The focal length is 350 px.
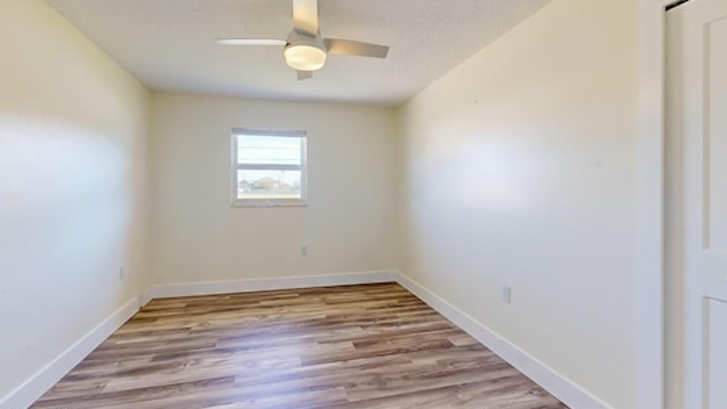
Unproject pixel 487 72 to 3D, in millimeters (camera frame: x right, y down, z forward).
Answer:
(926, -995, 2607)

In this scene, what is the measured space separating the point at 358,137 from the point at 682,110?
3.27 meters

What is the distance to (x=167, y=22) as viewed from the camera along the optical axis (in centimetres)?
214

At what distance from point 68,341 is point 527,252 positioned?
3.00m

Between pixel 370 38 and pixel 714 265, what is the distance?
2156 millimetres

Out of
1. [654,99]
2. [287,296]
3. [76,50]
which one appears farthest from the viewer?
[287,296]

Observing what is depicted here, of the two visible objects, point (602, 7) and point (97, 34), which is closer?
point (602, 7)

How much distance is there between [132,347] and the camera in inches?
101

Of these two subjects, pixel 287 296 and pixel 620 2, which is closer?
pixel 620 2

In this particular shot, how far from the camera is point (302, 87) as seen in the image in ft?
11.5

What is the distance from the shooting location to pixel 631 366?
1641 millimetres

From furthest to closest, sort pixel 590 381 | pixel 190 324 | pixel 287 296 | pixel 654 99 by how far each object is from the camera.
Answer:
pixel 287 296 > pixel 190 324 > pixel 590 381 > pixel 654 99

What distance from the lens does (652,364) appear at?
153 cm

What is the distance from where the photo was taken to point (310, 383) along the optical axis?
83.5 inches

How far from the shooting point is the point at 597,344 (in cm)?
181

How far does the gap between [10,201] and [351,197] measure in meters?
3.13

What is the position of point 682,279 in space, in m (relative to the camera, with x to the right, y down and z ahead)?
(1.30, 0.30, 1.46)

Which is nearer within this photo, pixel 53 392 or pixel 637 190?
pixel 637 190

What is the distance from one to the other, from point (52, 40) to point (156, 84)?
1.47 metres

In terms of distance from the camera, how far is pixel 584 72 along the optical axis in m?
1.82

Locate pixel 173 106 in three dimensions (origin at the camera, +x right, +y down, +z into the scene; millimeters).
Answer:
(-2108, -1085, 3747)

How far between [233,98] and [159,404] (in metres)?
3.06

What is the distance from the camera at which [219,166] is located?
3.91m
